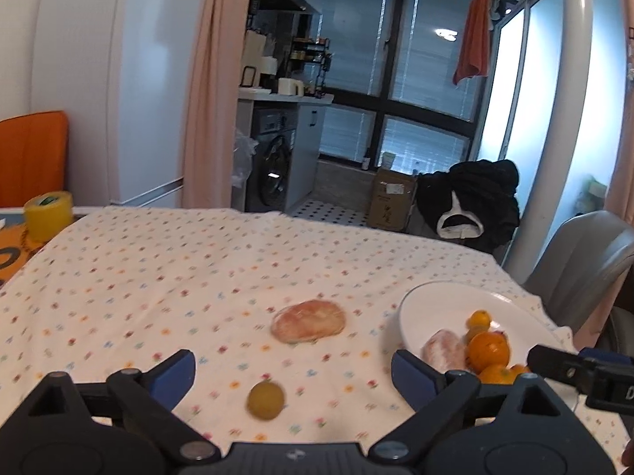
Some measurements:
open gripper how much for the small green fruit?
Approximately 26 mm.
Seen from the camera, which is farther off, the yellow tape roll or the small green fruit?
The yellow tape roll.
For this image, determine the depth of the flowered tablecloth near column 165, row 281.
Approximately 333 mm.
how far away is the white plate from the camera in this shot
Approximately 320 mm.
